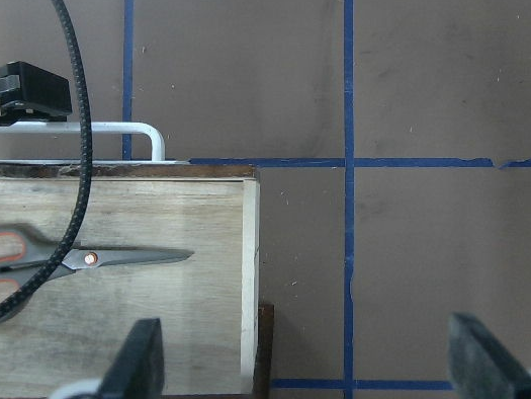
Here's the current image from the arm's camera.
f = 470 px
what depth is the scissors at 39.0 cm
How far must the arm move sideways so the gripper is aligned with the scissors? left: 23.2 cm
